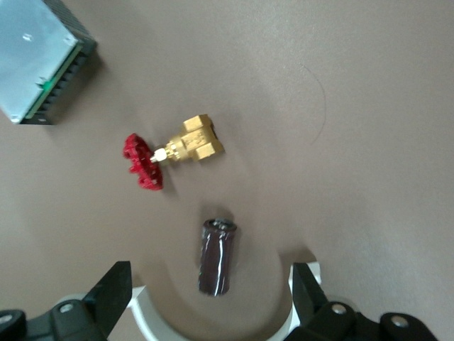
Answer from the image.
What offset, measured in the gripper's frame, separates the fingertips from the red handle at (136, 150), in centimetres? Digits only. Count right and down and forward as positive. -6.4, -7.5, 6.1
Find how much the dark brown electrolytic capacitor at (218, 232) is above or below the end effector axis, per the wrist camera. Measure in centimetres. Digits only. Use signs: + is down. -0.6
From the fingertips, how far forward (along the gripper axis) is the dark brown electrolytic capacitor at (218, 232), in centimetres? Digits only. 7.1
